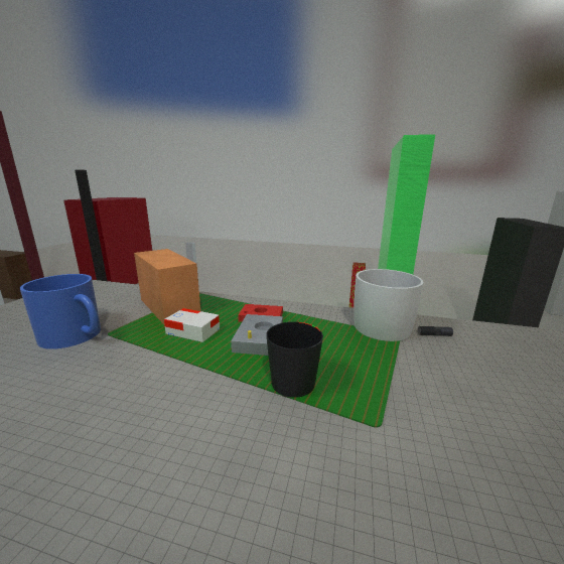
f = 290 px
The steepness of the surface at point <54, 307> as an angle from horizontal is 89 degrees.
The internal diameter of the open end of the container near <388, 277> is 9.3 cm.
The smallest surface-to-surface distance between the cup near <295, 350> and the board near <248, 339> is 3.4 cm.
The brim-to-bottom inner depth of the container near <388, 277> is 7.9 cm.
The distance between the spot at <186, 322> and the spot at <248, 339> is 10.3 cm.
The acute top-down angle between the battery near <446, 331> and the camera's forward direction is 87 degrees.
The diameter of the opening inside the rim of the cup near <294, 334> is 6.1 cm.
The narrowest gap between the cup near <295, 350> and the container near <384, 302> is 12.9 cm.
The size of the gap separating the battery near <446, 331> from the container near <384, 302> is 0.9 cm.
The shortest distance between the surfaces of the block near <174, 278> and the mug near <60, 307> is 8.2 cm.
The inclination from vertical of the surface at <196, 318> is 90 degrees.
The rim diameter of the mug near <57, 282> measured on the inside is 7.8 cm.
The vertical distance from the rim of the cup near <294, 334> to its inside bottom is 5.9 cm.
